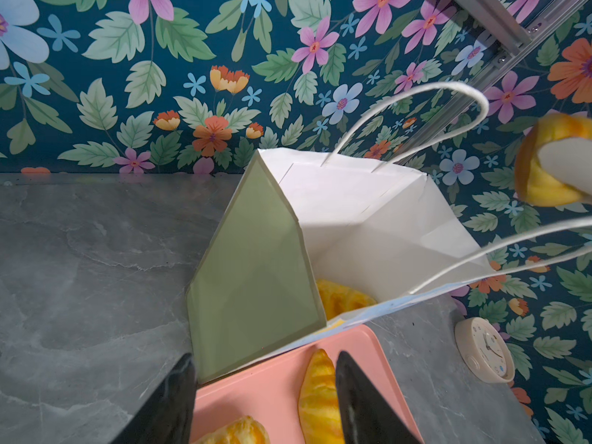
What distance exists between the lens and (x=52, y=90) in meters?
0.27

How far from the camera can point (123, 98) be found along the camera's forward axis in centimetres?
31.2

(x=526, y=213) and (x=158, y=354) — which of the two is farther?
(x=526, y=213)

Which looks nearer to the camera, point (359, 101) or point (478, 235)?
point (359, 101)

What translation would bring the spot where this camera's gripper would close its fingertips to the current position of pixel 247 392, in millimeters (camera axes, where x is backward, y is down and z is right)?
(-228, 159, -54)

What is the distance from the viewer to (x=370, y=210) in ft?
1.03

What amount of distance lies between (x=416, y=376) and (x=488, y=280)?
14.02 inches

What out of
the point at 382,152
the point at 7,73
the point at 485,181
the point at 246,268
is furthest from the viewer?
the point at 382,152

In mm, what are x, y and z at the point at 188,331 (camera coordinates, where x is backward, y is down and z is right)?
(-321, 139, -147)

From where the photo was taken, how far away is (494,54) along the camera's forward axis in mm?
609

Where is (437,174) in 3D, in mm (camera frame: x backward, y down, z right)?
(-756, -126, 393)

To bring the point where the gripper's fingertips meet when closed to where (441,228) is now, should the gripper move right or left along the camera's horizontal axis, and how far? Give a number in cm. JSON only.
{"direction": "right", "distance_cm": 15.7}

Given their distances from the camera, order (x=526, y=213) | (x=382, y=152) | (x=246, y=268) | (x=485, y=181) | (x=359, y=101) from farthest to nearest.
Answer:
(x=382, y=152) → (x=485, y=181) → (x=526, y=213) → (x=359, y=101) → (x=246, y=268)

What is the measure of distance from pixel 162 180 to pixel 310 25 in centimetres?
32.7

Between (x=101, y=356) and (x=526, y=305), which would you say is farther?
(x=526, y=305)

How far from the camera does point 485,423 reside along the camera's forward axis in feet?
1.74

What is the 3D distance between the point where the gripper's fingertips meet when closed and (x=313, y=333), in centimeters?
4.4

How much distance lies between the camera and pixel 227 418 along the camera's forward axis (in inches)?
11.63

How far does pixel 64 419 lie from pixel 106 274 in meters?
0.15

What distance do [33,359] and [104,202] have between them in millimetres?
199

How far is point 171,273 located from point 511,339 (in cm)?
80.5

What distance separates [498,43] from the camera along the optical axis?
584mm

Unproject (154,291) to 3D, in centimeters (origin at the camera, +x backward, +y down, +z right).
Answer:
(-32.3, 8.9, -19.7)

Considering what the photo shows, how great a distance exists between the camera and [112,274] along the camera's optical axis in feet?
1.00

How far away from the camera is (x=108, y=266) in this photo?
1.003 feet

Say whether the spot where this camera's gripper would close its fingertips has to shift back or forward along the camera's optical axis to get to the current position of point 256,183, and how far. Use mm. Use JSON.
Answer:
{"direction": "forward", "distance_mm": 72}

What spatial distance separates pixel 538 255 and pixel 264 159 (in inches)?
28.76
